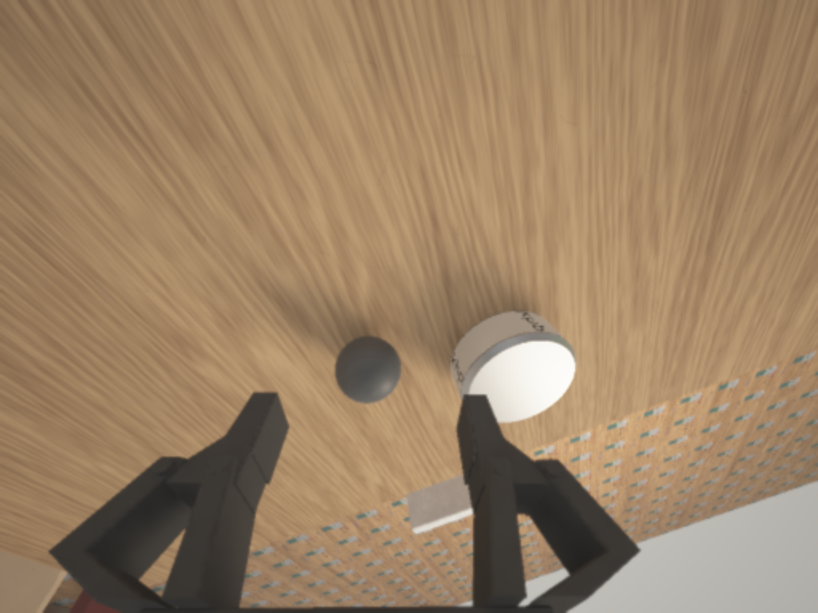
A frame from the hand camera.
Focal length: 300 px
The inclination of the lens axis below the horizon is 58°.
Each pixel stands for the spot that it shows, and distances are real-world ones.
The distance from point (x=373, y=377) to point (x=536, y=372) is 4.4 in.
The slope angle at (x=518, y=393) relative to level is 0°.
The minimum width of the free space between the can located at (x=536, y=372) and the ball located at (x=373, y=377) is 1.7 in.
